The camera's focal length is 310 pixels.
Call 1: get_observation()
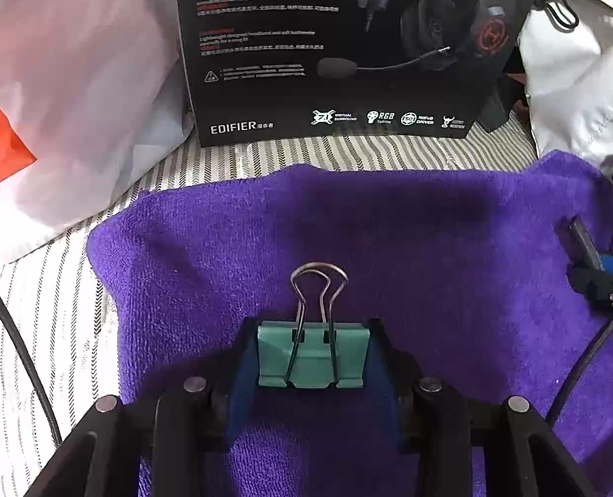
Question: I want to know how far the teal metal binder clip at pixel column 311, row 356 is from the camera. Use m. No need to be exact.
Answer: 0.11m.

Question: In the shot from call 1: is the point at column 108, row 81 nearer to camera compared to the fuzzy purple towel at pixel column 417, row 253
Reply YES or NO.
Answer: YES.

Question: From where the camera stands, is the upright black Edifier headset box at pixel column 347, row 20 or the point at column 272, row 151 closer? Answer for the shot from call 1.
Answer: The upright black Edifier headset box at pixel column 347, row 20.

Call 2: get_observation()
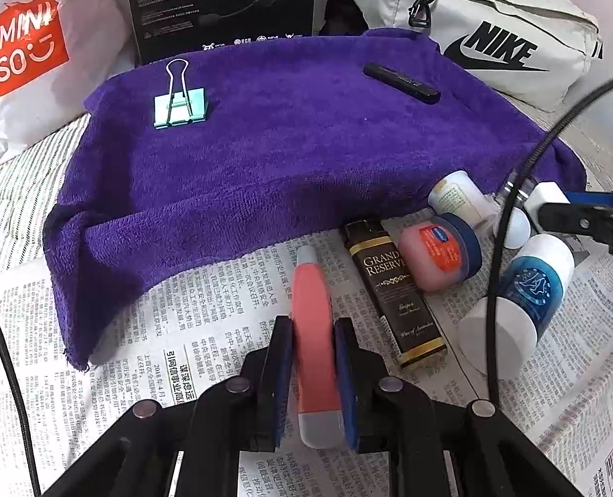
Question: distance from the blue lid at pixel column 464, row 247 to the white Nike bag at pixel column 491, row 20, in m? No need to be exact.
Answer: 0.30m.

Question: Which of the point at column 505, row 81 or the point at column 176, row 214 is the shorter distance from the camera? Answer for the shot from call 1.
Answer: The point at column 176, row 214.

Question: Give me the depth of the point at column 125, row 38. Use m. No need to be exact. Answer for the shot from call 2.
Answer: 0.23m.

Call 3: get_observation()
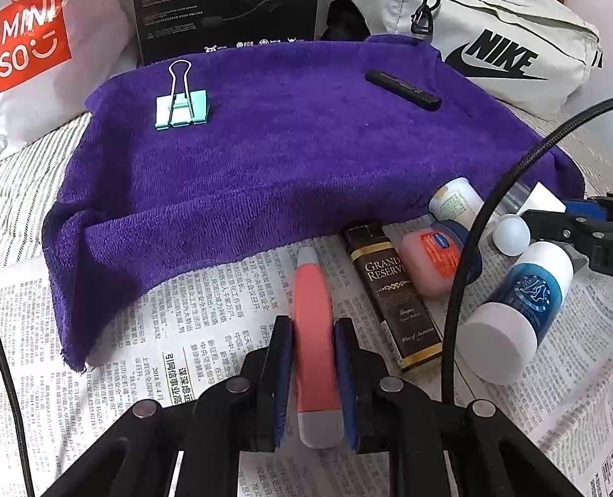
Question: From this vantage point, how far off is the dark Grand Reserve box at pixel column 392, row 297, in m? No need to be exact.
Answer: 0.13m.

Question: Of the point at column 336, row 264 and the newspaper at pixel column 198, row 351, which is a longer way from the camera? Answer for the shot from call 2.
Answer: The point at column 336, row 264.

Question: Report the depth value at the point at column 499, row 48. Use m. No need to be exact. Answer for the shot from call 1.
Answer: 0.14m.

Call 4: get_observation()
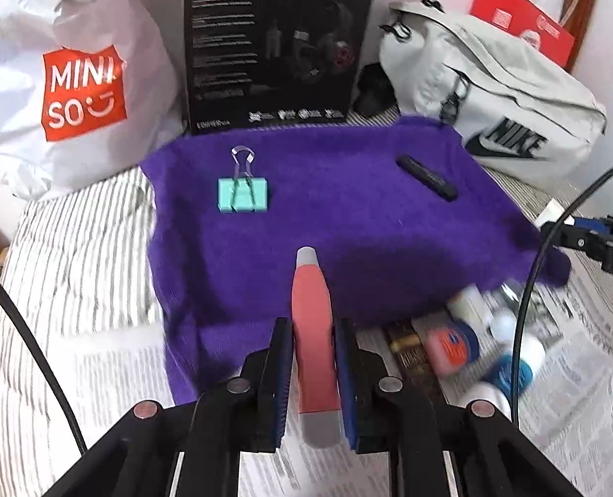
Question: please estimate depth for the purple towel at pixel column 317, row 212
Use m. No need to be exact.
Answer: 0.27m.

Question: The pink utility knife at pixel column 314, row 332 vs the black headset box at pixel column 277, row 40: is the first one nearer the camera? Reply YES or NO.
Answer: YES.

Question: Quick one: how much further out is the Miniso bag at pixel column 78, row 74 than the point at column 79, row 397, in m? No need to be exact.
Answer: 0.02m.

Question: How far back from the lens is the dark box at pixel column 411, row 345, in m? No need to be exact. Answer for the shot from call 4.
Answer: 0.19m.

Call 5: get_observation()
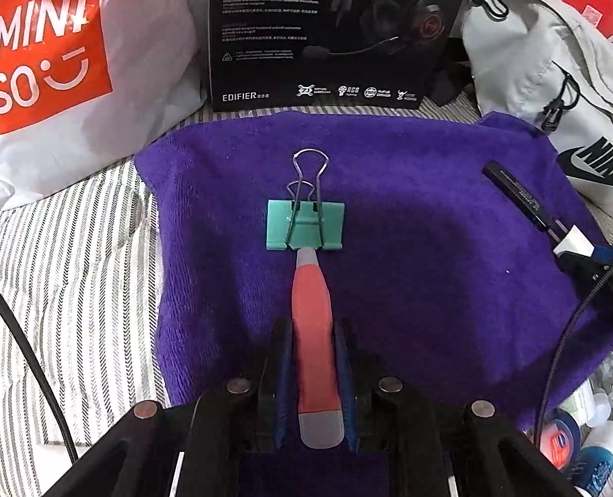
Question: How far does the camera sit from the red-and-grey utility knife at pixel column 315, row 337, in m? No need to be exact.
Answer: 0.11m.

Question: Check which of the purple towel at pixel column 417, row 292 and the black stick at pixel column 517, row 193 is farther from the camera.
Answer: The black stick.

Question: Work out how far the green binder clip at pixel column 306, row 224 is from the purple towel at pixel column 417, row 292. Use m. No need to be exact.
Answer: 0.07m.

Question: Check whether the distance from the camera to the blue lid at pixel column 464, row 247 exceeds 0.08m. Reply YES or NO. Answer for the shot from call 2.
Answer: YES.

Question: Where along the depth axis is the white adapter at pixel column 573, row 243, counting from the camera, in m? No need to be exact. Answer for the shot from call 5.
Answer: 0.17m.

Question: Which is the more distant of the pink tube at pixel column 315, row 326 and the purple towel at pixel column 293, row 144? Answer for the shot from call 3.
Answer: The purple towel.

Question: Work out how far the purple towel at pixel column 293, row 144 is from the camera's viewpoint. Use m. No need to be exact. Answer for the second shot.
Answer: 0.19m.

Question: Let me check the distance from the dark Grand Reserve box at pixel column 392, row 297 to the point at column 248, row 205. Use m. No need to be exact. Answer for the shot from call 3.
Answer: 0.07m.

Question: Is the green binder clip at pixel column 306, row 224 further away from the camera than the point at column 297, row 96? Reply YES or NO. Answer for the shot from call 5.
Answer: NO.

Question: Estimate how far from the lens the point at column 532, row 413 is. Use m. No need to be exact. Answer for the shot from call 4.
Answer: 0.16m.

